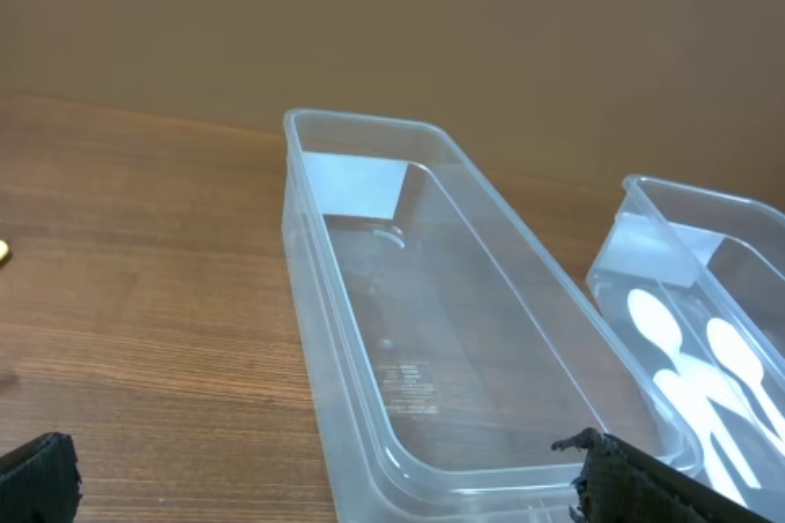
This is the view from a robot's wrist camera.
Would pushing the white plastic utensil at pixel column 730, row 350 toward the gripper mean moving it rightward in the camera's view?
no
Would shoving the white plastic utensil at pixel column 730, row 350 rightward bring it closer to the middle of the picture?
no
